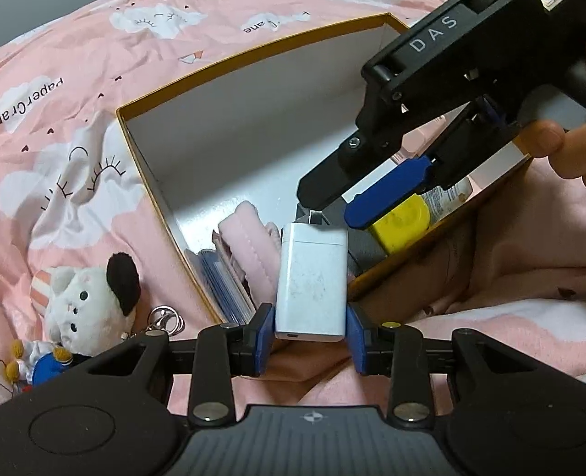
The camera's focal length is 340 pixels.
Question: How much distance lies between the surface at x=93, y=227 and the surface at x=311, y=446, point to point? I need it in cm. Number only.
Answer: 34.4

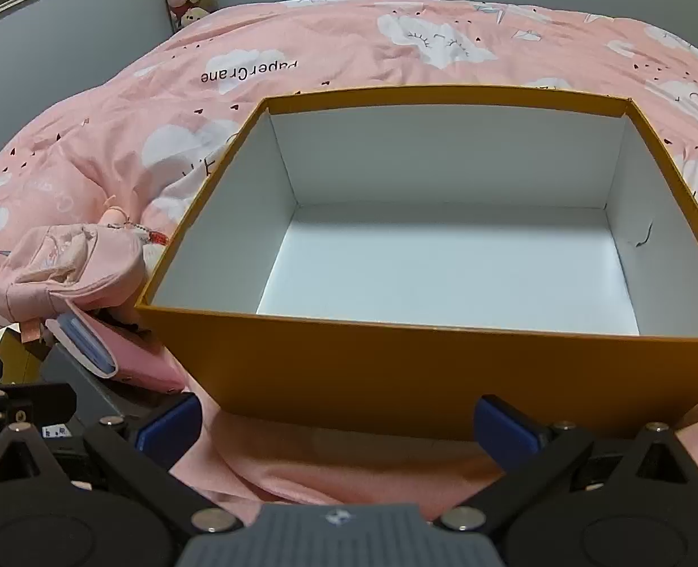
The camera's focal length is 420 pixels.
Question: How much distance lies between the surface at x=210, y=433 and the surface at x=389, y=451, point to point? I need it in cm. Number only.
Answer: 12.0

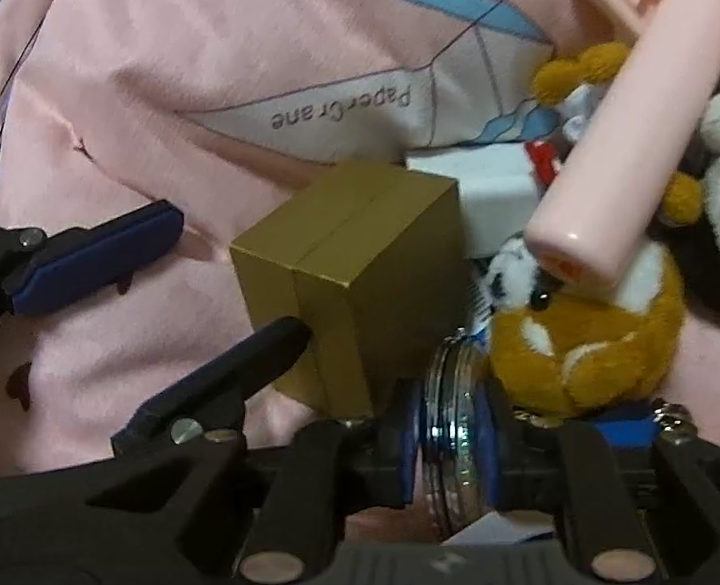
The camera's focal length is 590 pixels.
Question: How much distance lies between the surface at x=38, y=166 and the surface at x=653, y=55, point to point? I need it in cm. Number only.
Answer: 20.1

